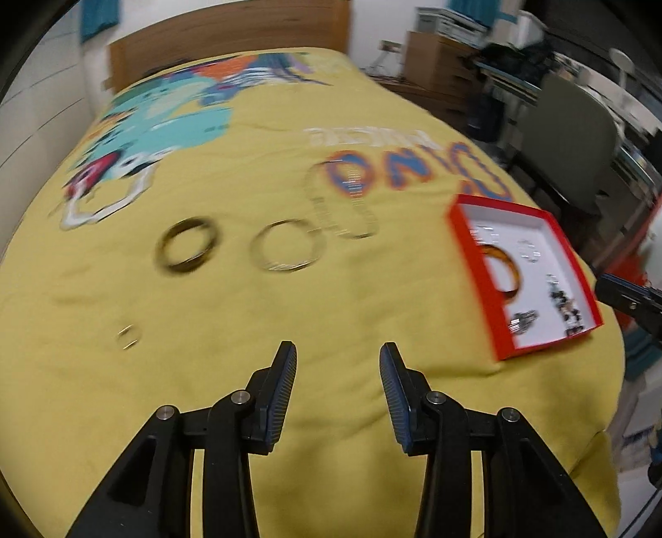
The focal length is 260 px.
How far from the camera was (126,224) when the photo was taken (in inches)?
10.64

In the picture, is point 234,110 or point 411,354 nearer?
point 411,354

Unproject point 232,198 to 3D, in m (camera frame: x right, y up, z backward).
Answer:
(-0.125, 0.091, -0.301)

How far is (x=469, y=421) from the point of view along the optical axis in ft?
0.202

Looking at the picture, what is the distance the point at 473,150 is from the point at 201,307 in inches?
24.37

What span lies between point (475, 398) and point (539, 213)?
319 mm

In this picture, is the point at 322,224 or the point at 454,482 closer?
the point at 454,482

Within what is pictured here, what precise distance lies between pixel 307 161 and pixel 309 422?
34.3 cm

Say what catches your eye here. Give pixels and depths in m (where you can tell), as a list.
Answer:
- box (498, 203): 0.297 m
- thin gold bangle (286, 246)
- chain necklace (340, 202)
- dark bangle (186, 244)
- small ring (127, 336)

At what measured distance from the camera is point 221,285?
228 millimetres

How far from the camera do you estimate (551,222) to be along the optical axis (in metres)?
0.298

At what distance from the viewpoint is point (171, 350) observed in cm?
18.6

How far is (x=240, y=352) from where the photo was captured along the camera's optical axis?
0.193 m

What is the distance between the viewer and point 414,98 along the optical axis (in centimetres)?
131.5

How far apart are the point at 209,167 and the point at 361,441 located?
0.403 m

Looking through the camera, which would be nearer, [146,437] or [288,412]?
[146,437]

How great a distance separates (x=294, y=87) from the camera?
2.326 feet

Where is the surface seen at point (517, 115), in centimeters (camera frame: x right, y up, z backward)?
(128.0, 110.1, -119.2)
